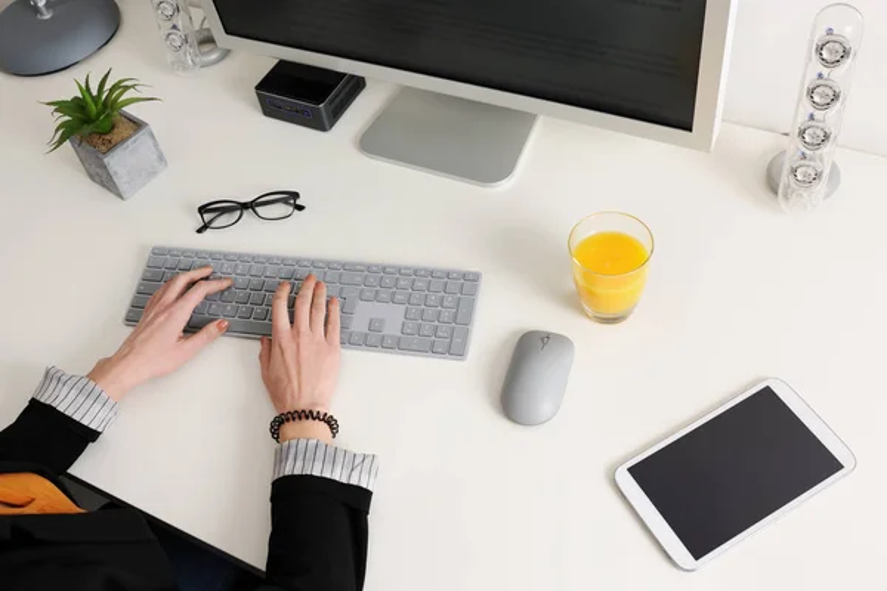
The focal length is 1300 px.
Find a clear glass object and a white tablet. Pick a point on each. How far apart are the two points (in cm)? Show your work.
Clear glass object: pixel (606, 253), depth ≈ 149.9 cm
White tablet: pixel (732, 472), depth ≈ 137.1 cm
Gap across the image ≈ 26.2 cm
Depth gap = 149.9 − 137.1 = 12.8 cm
Total distance = √(gap across the image² + depth gap²) = √(26.2² + 12.8²) = 29.2 cm
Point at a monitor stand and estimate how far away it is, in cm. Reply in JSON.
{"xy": [450, 136], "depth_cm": 167.4}
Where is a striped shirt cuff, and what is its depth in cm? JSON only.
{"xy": [325, 463], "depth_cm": 140.2}
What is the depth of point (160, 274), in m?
1.60
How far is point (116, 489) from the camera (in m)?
1.44
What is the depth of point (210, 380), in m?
1.51
